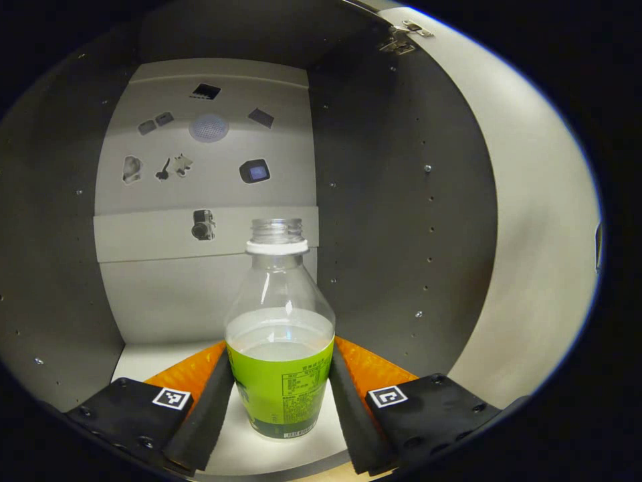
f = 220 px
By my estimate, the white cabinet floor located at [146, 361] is 17.5 cm from the camera.
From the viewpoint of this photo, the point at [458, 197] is 15.7 cm away.
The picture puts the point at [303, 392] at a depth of 9.4 cm.
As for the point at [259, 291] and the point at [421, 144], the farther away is the point at [421, 144].
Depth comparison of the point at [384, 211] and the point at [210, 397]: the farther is the point at [384, 211].
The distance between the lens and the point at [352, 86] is 24.1 cm.
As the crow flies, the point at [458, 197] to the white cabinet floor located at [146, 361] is 42.7 cm.
